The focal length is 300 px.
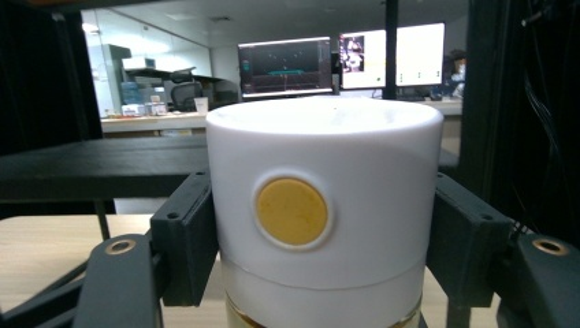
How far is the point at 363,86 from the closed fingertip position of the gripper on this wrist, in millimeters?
1744

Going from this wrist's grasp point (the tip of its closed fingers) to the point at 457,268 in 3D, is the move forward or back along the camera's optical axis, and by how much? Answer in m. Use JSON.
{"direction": "back", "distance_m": 0.043}

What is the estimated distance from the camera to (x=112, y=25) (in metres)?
3.959

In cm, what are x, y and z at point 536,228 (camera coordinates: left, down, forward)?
(-88.8, 23.2, 106.2)

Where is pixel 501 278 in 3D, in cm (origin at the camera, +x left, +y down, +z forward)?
(-4.6, 2.5, 6.4)

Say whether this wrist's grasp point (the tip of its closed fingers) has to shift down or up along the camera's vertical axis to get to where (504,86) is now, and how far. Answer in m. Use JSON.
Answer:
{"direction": "up", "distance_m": 0.281}

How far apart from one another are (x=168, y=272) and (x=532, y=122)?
4.236 ft

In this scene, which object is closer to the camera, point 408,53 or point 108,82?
point 408,53

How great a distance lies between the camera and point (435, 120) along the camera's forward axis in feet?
0.175

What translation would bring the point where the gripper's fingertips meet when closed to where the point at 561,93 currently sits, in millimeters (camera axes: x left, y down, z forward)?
(-830, -226, 802)

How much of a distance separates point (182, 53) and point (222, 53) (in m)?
0.675

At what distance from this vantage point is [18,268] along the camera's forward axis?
35.0 centimetres

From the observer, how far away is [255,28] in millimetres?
5202

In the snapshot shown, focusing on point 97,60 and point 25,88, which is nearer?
point 25,88

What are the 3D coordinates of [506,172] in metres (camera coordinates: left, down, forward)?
(-0.798, 0.031, 1.086)

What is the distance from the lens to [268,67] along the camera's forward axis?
185.5cm

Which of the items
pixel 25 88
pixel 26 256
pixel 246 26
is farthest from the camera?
pixel 246 26

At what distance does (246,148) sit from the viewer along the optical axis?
0.050 metres

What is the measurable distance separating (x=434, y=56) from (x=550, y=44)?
2.401ft

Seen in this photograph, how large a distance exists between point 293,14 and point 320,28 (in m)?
0.628

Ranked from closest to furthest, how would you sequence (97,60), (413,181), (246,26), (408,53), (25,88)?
1. (413,181)
2. (25,88)
3. (408,53)
4. (97,60)
5. (246,26)

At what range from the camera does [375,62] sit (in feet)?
5.571

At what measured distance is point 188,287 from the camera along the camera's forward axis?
0.070 m

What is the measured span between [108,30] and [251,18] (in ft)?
7.072

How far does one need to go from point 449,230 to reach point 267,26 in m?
5.733

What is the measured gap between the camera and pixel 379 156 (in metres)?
0.047

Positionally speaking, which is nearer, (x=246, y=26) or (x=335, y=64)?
(x=335, y=64)
